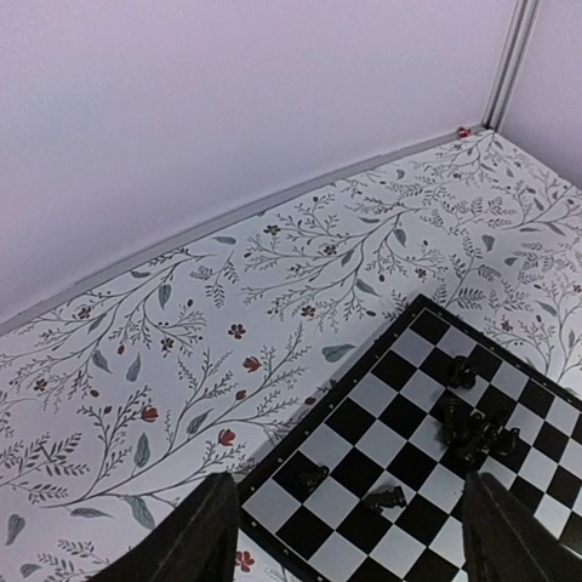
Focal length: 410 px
tool-frame planar TCP move to the chessboard seen at <354, 500>:
0cm right / 18cm down
measured depth of the chessboard seen at <354, 500>:
29cm
